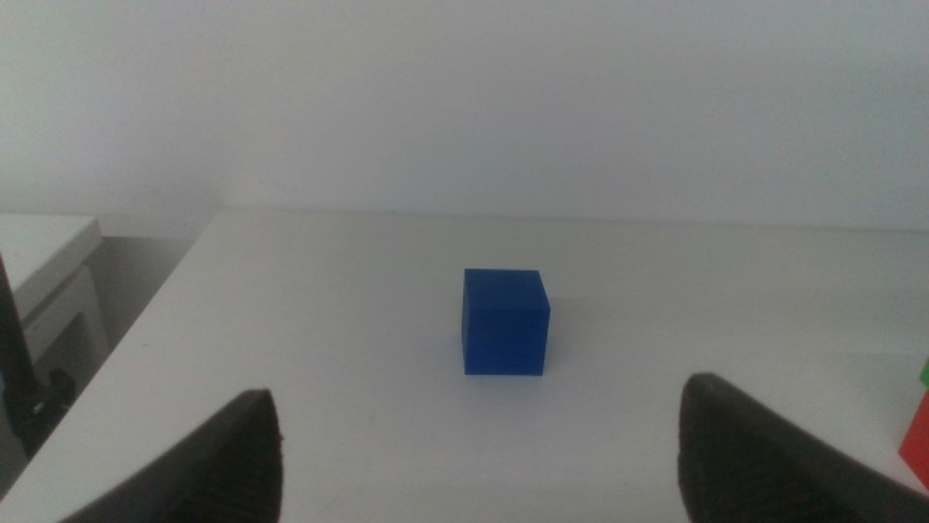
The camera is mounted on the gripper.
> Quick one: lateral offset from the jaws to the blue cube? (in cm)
2.0 to the right
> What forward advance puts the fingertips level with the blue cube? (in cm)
25.1
